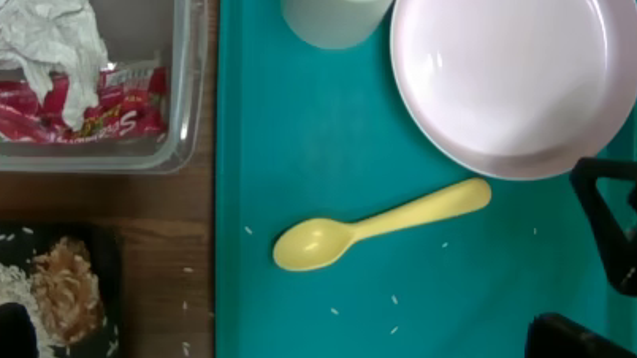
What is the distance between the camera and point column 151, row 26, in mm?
~337 mm
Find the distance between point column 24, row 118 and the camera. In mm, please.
~298 mm
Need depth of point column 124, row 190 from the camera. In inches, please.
~13.6 in
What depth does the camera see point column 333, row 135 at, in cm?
~36.5 cm
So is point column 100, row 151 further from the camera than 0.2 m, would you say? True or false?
true
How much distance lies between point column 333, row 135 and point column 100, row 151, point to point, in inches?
~6.2 in
